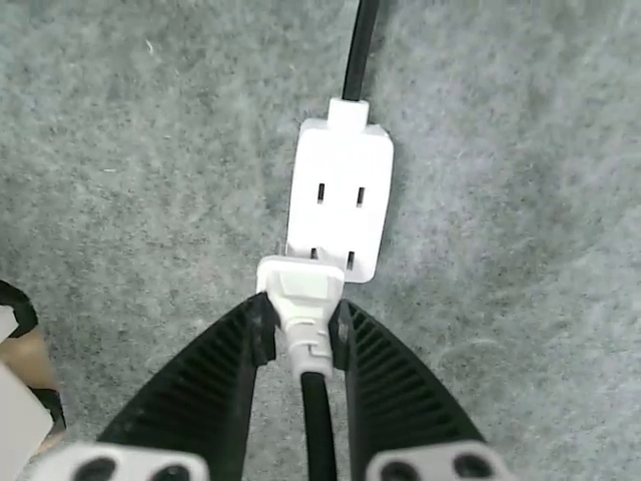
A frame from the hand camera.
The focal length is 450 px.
Camera-wise, the surface at (470, 315) or the white rectangular outlet block near (341, 196), which is closer? the white rectangular outlet block near (341, 196)
What's the straight distance from the surface at (41, 399) over to the surface at (502, 323)? Answer in millimetres. 193 millimeters
Does the surface at (28, 184) or the white two-prong plug near (297, 290) sit farther from the camera? the surface at (28, 184)
Checking: how far is the surface at (80, 287) from my camera right now? Answer in millimetres. 174 millimeters
